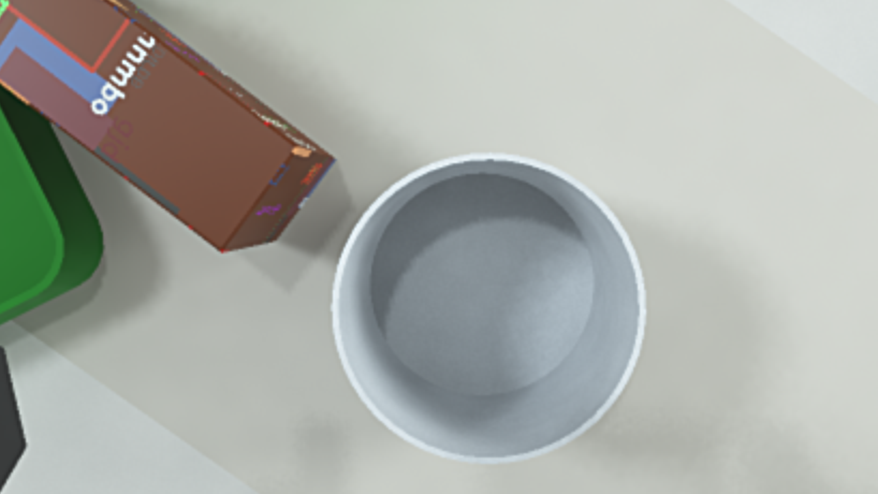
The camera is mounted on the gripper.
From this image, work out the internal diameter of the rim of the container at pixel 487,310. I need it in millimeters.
70
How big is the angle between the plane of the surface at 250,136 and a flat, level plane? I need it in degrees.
0
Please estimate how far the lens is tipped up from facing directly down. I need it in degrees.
3
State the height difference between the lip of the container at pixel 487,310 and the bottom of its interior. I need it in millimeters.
69
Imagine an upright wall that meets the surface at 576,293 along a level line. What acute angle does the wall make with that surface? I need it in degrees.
90
